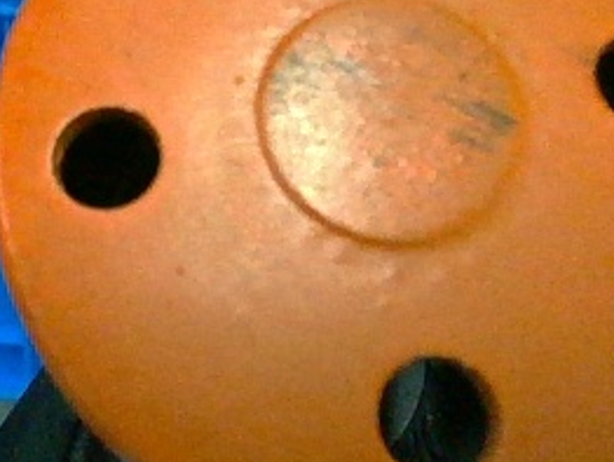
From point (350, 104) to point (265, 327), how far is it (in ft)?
0.063

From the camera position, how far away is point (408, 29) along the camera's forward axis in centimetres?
7.9

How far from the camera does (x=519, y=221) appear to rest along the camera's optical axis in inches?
3.04

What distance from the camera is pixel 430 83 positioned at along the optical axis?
7.8 centimetres

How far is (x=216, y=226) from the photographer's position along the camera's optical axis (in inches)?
3.01

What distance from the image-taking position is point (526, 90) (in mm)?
78

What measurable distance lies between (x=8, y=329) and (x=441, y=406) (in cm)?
30.8

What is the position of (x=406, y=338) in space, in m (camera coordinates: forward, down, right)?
(0.076, 0.008, 0.008)

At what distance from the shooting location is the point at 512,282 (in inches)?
3.03

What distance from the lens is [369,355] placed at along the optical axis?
7.5cm

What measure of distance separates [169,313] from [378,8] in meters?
0.031

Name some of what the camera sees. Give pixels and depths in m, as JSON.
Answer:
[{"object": "orange cap", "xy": [394, 184], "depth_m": 0.077}]

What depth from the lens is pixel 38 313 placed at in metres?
0.074

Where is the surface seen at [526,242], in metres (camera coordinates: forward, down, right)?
(0.077, 0.001, 0.017)
